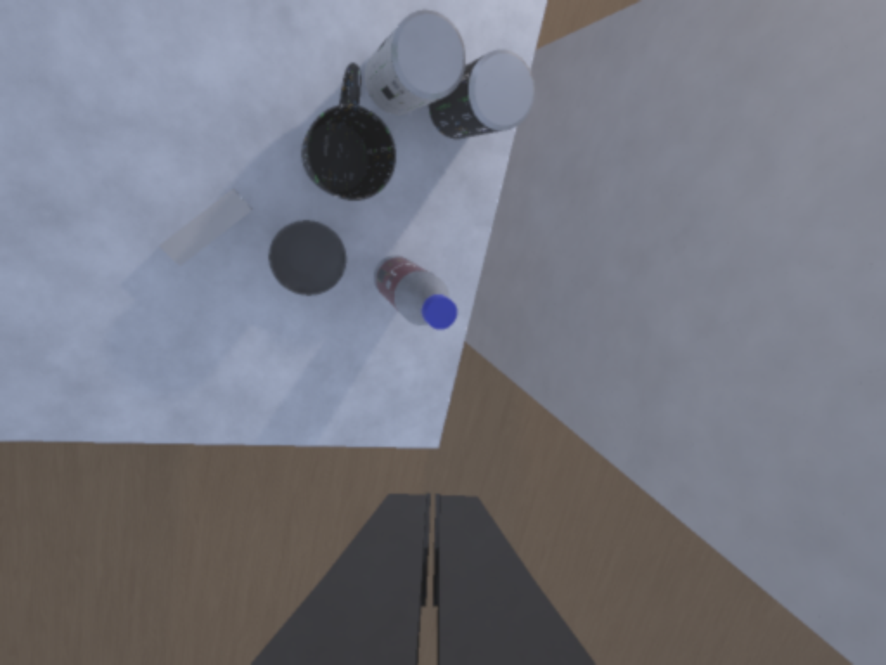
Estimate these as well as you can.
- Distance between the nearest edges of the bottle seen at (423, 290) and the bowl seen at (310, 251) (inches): 1.5 inches
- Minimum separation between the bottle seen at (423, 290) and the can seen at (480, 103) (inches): 5.7 inches
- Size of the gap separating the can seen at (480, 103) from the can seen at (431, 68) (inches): 0.3 inches
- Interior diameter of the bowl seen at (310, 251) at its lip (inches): 3.0 inches
